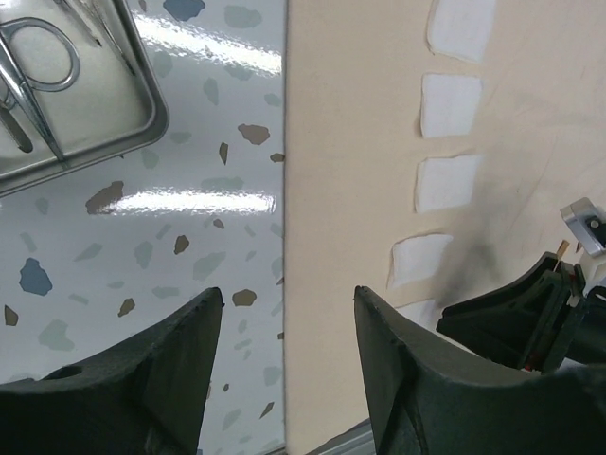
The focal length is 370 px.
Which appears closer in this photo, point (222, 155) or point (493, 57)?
point (222, 155)

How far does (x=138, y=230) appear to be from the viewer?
0.204 meters

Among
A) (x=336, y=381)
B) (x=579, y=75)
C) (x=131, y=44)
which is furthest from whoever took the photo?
(x=579, y=75)

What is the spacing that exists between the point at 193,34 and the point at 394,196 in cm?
18.8

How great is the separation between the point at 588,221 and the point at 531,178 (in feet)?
0.462

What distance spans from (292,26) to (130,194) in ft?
0.424

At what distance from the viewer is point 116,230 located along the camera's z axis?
19.8 centimetres

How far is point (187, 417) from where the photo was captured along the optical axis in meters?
0.102

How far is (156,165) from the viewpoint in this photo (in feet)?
0.644

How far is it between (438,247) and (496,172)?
0.098m

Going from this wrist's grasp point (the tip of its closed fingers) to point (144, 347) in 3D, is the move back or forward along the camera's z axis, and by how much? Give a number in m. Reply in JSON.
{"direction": "back", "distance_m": 0.062}

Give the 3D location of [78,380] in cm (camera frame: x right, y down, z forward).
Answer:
(-4.1, 2.6, 6.4)

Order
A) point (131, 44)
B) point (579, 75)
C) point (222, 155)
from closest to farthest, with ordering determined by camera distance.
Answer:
point (131, 44)
point (222, 155)
point (579, 75)

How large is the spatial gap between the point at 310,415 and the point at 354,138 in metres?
0.261

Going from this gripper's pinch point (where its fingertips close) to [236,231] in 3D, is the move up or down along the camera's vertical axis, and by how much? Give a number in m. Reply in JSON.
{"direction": "up", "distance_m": 0.024}

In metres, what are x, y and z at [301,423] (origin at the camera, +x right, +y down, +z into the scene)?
(-0.007, 0.184, 0.350)

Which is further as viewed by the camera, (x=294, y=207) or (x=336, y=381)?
(x=336, y=381)

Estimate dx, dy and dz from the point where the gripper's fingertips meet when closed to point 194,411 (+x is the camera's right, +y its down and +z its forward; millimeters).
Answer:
(-26, 30, -39)

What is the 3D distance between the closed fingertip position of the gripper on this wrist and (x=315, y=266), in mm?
137

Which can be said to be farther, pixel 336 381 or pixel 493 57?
pixel 336 381

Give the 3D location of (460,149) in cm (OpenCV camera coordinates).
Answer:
(13.4, -7.2, 32.5)

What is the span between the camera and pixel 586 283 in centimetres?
29.7

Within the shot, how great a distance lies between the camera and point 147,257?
0.696ft

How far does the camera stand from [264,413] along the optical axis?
0.318 metres

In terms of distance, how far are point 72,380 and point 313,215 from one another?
20.9cm

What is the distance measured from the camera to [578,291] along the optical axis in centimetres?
29.7

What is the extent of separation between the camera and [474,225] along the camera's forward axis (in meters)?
0.384
